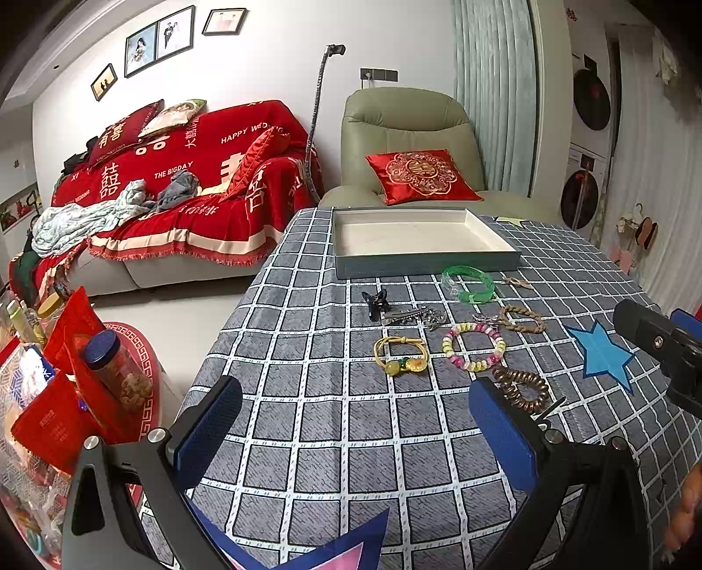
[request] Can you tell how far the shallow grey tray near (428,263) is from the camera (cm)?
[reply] I'd say 36.0 cm.
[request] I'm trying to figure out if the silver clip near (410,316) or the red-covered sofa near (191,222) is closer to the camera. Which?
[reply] The silver clip, by the look of it.
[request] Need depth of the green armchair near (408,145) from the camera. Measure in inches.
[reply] Somewhere near 47.3 in.
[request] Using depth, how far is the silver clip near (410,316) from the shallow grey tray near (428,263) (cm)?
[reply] ~10.2 cm
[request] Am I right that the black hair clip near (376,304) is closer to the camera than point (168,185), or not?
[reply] yep
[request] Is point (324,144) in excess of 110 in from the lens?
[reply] nope
